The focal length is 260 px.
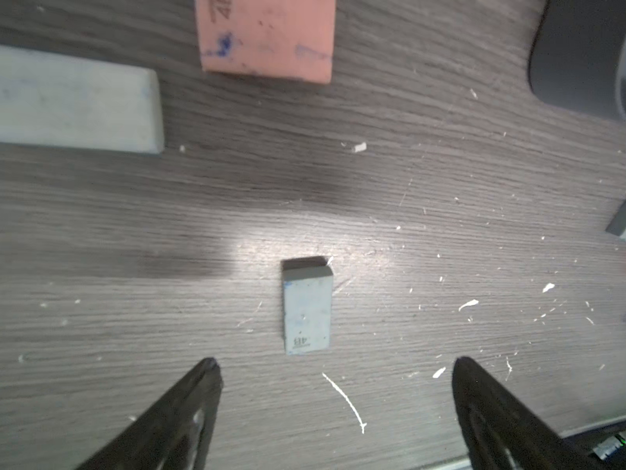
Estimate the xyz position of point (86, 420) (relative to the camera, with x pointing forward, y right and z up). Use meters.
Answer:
(0.140, -0.111, -0.085)

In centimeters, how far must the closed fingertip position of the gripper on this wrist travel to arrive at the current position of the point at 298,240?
5.7

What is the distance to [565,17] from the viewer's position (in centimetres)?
10.0

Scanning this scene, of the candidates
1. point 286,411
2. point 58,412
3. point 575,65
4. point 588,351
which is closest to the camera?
point 575,65

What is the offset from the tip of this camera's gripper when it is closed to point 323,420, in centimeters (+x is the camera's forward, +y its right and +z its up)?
(9.0, 0.1, -7.4)

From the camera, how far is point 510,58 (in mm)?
116

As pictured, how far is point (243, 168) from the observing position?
0.11 m

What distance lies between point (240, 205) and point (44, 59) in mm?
69

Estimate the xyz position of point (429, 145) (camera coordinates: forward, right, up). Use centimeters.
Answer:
(12.4, 5.7, 4.1)

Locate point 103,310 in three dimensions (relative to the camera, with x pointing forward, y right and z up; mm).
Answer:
(120, -89, -30)

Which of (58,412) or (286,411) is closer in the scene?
(58,412)

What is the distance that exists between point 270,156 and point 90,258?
81 mm

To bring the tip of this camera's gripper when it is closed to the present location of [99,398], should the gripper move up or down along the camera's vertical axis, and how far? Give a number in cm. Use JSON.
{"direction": "down", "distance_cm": 2.6}

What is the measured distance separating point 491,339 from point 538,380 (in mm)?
109

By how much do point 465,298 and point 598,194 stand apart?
0.12 metres

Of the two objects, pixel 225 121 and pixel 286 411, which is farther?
pixel 286 411

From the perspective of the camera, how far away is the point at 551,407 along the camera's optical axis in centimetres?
27.7

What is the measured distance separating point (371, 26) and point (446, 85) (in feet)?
0.14

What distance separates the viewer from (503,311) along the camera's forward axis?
0.621 ft

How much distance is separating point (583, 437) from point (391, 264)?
0.43m

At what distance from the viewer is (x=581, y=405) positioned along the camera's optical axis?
11.71 inches

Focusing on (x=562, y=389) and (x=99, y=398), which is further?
(x=562, y=389)

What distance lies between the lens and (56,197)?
0.10 m

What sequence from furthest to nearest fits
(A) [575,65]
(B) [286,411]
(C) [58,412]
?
(B) [286,411]
(C) [58,412]
(A) [575,65]

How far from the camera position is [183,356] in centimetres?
13.9

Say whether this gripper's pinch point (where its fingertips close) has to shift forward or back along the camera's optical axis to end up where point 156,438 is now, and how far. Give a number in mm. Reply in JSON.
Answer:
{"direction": "back", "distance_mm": 28}

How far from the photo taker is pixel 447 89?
0.378ft
